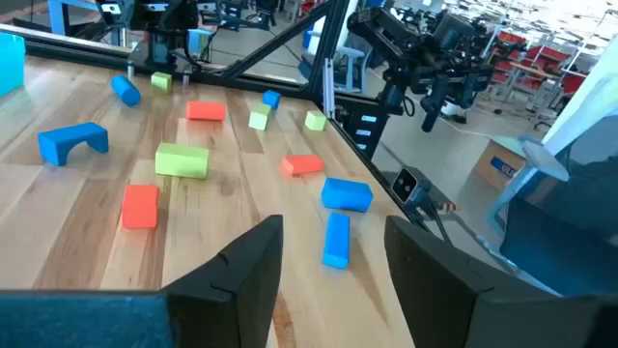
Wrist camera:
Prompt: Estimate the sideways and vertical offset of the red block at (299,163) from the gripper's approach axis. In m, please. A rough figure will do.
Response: left 0.03, then down 0.09

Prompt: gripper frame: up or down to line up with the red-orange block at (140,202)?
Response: down

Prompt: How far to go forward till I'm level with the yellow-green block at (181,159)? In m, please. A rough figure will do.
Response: 0.27

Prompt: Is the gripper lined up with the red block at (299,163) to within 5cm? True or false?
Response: false

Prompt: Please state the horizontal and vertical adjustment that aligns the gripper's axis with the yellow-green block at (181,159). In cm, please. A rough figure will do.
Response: left 17, then down 6

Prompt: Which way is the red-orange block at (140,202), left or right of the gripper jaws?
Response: left

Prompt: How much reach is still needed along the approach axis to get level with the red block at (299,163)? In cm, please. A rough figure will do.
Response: 36

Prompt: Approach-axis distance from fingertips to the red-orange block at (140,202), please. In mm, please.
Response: 177

